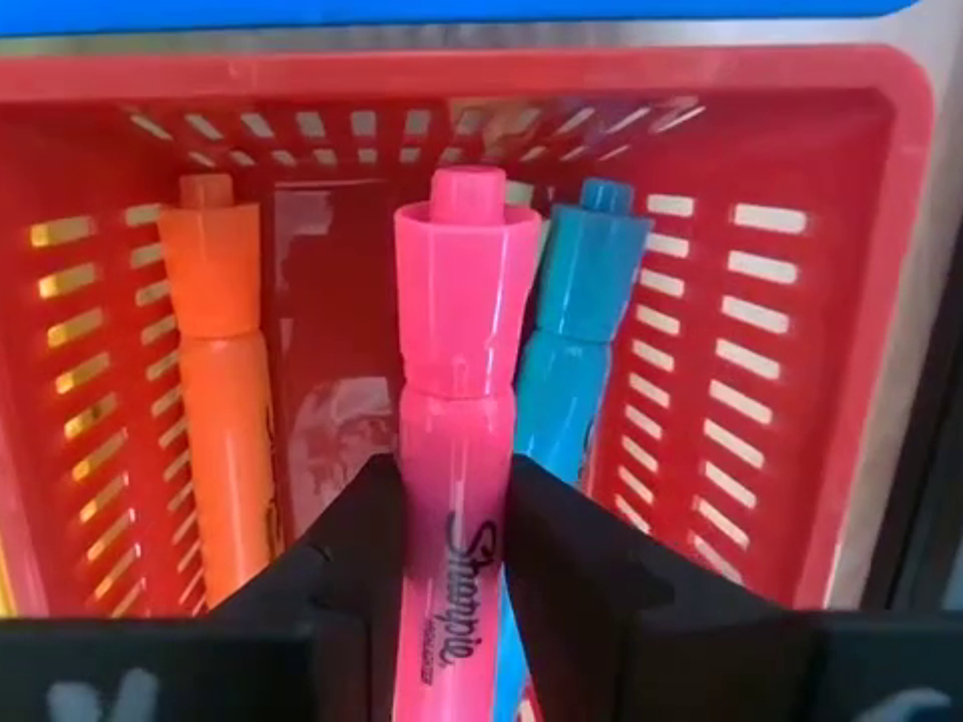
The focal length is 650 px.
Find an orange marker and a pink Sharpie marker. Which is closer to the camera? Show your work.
Orange marker: pixel (225, 382), depth ≈ 12.2 cm
Pink Sharpie marker: pixel (458, 402), depth ≈ 8.8 cm
Comparison: 8.8 < 12.2
Answer: pink Sharpie marker
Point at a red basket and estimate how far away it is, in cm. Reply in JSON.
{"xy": [829, 301], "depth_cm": 8.3}
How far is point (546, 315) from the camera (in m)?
0.122
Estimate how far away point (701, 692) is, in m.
0.048
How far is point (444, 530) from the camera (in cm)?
9.2
